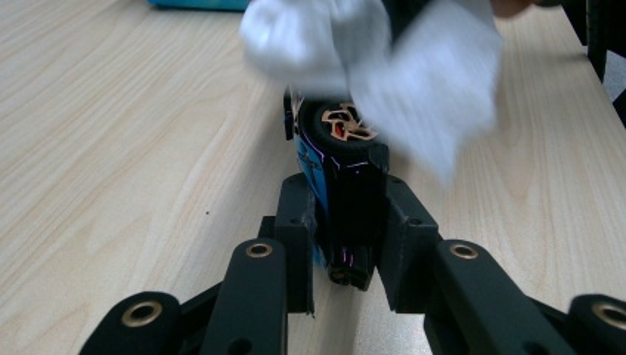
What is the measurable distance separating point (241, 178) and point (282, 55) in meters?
0.092

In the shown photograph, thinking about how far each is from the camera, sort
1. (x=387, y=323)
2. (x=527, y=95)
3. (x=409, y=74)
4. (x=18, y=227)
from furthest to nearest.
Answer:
1. (x=527, y=95)
2. (x=18, y=227)
3. (x=387, y=323)
4. (x=409, y=74)

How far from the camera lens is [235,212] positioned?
0.482 feet

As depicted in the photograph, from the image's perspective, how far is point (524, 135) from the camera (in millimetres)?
183

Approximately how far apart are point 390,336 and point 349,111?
3.26 inches

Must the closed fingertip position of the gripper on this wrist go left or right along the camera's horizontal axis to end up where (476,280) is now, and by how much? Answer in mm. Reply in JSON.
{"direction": "right", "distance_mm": 20}

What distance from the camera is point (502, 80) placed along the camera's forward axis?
0.708 feet

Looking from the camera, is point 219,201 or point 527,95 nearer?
point 219,201

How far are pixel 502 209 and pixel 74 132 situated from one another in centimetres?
22.9

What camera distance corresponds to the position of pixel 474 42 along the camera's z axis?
0.082 metres

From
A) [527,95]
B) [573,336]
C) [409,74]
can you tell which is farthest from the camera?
[527,95]

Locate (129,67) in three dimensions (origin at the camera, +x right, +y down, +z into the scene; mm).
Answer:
(-125, -75, 218)

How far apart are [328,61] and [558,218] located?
0.458 feet

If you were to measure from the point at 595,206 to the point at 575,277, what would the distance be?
4.5 cm

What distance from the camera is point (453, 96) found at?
0.079m

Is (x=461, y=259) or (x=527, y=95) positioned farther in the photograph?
(x=527, y=95)

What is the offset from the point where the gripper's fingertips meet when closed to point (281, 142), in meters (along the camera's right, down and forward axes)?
(-0.027, -0.025, 0.063)

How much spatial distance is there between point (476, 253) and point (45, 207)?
0.177 m

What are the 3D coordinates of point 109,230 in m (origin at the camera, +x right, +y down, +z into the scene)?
(-0.089, 0.023, 0.140)

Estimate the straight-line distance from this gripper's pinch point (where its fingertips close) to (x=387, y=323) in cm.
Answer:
5.1

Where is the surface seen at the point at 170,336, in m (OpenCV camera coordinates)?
(-0.024, 0.027, 0.053)

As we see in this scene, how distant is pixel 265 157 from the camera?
0.553ft

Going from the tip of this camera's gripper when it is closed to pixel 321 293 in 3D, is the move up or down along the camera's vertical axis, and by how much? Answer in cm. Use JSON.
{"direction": "down", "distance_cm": 3.9}

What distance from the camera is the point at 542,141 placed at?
18.0 centimetres

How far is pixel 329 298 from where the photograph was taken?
0.405 feet

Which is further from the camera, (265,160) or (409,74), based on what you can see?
(265,160)

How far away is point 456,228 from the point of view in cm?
14.4
